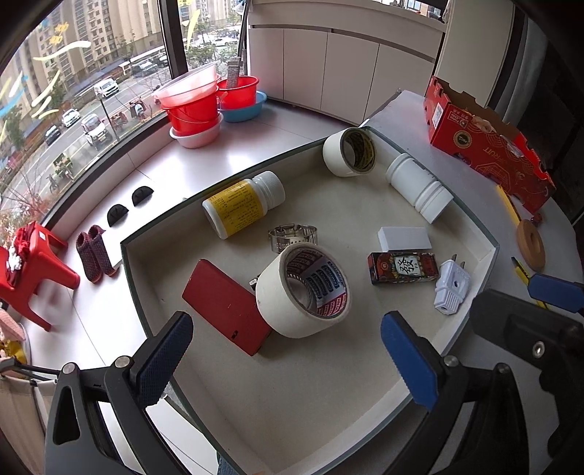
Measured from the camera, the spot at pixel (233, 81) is 42.1 inches away.
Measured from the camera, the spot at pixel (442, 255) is 7.1 inches away.
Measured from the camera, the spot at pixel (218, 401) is 4.8 inches away.
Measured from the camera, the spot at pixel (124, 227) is 24.4 inches away.
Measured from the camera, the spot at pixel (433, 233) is 7.6 inches away.
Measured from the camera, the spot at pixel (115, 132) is 35.3 inches away.
